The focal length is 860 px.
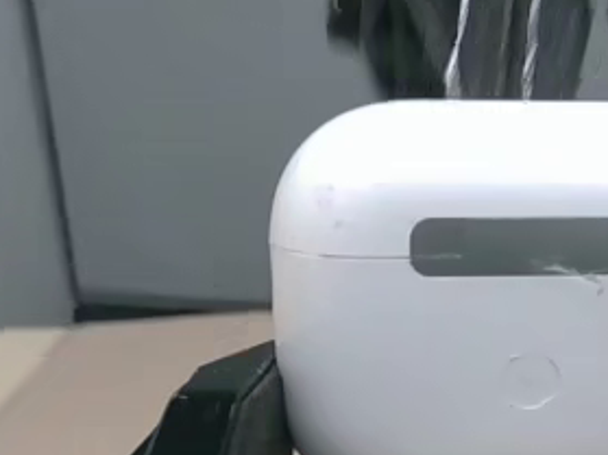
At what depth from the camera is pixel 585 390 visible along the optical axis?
8.2cm

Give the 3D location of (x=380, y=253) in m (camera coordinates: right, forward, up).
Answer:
(0.007, 0.083, -0.003)

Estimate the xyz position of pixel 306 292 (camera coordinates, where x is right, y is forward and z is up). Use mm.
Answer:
(0, 86, -7)

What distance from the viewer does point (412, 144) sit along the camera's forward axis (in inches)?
3.30

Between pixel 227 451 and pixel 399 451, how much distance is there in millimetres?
20

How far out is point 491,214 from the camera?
0.081 meters

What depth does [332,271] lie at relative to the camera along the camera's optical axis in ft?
0.278

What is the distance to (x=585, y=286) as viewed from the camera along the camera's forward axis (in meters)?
0.081

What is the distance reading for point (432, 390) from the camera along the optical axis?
0.277ft

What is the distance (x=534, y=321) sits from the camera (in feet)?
0.269

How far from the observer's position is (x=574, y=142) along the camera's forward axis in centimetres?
8.2

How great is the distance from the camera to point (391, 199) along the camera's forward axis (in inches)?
3.26

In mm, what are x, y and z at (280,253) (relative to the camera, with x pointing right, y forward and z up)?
(-2, 88, -3)
